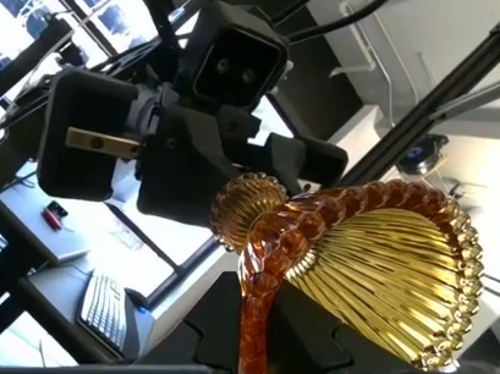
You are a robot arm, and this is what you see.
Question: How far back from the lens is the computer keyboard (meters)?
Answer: 1.074 m

